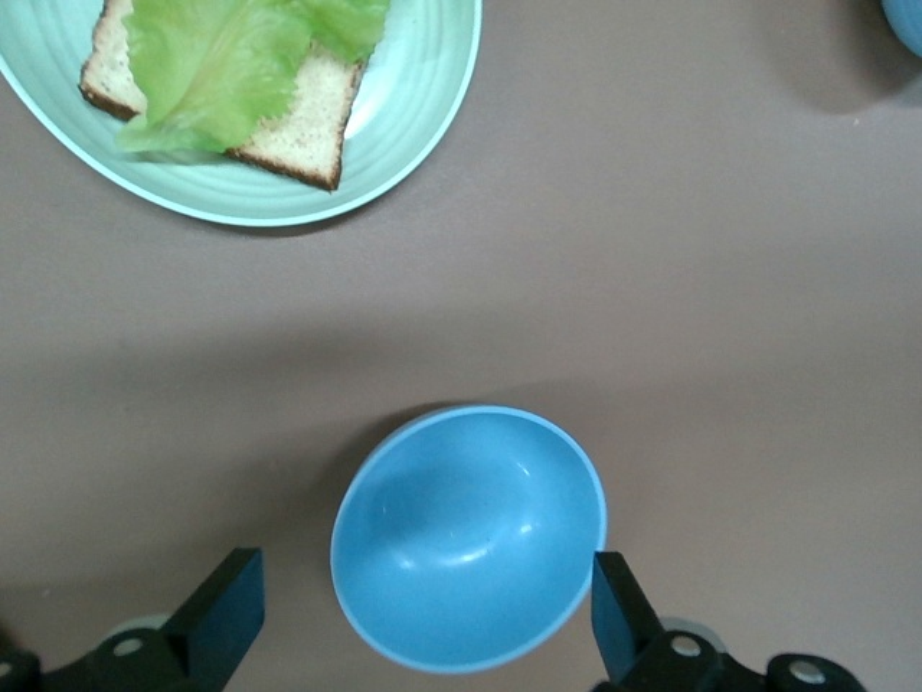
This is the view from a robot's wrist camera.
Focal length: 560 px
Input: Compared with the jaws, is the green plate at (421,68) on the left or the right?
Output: Left, as far as I can tell.
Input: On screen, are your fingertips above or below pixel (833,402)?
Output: The fingertips appear below pixel (833,402) in the photo.
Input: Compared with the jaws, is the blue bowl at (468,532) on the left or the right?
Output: Right, as far as I can tell.
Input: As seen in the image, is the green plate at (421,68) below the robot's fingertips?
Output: No.
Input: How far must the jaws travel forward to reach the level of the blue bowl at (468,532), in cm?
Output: The blue bowl at (468,532): 14 cm.
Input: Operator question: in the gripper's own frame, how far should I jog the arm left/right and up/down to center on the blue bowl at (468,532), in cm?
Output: It's 1 cm to the right and 5 cm down.
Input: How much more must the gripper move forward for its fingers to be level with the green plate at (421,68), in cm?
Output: It's 12 cm.
